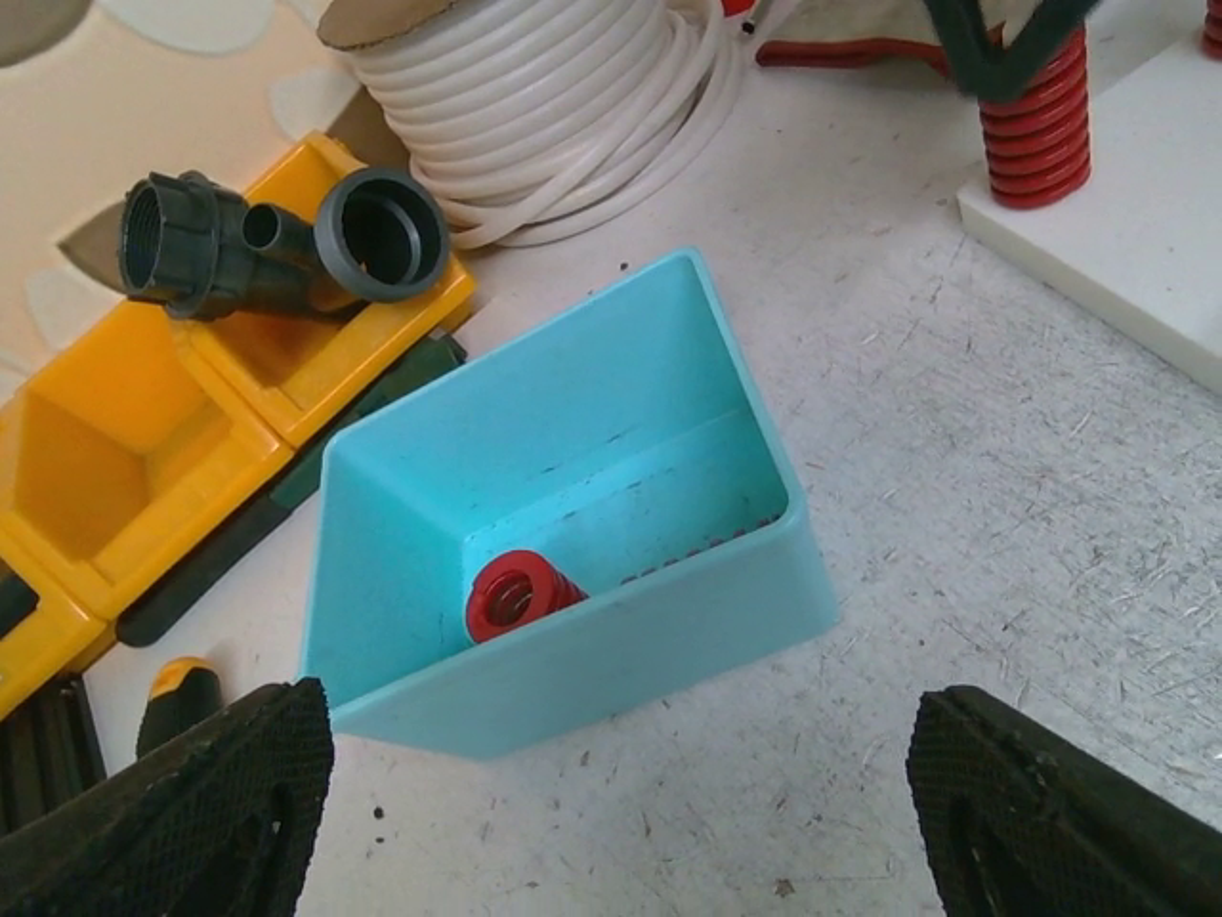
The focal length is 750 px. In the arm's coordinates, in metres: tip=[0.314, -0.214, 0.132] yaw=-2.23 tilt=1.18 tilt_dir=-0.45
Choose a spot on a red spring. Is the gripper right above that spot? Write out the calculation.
Red spring: at (1037, 134)
Going straight down, the gripper lands at: (857, 887)
Gap right in the picture ≈ 0.104 m
Gap up in the picture ≈ 0.186 m
Picture right, in the arm's axes = (cos(yaw), sin(yaw)) = (cos(-2.23), sin(-2.23)) = (-0.612, -0.790)
Picture up, in the arm's axes = (-sin(yaw), cos(yaw)) = (0.790, -0.612)
Move = gap right × picture right + gap up × picture up = 0.104 × (-0.612, -0.790) + 0.186 × (0.790, -0.612) = (0.083, -0.196) m
Target = tip + move = (0.314, -0.214) + (0.083, -0.196) = (0.397, -0.410) m
Length of the move = √(0.083² + (-0.196)²) = 0.213 m
Lined up (within 0.02 m)? 0.213 ≥ 0.02, so no
